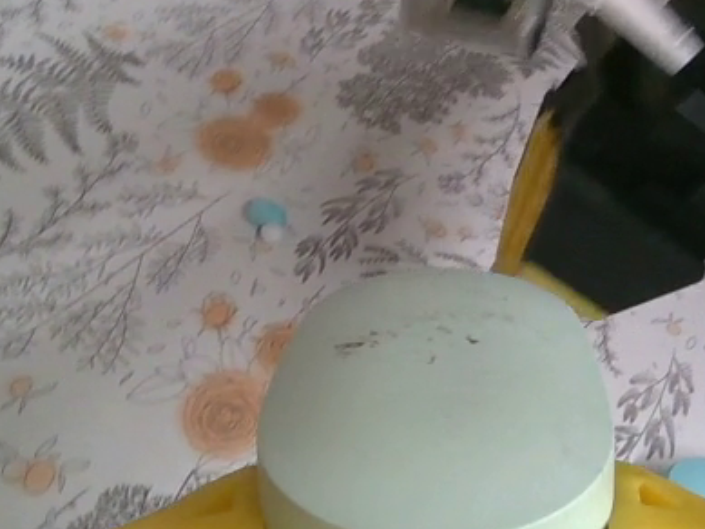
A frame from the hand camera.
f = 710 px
How far away does point (245, 452) sit from the point where this was shot? Use m. Reply in plain English.
Approximately 0.316 m.

I'm trying to tell which is farther from the camera, point (332, 211) or point (356, 33). Reply in plain English.
point (356, 33)

So how far away from us is point (441, 84) in this picture? Use m. Reply in plain English.
0.496 m.

Tell me whether point (8, 15) is closer to the camera than point (682, 355). Answer yes or no.
No

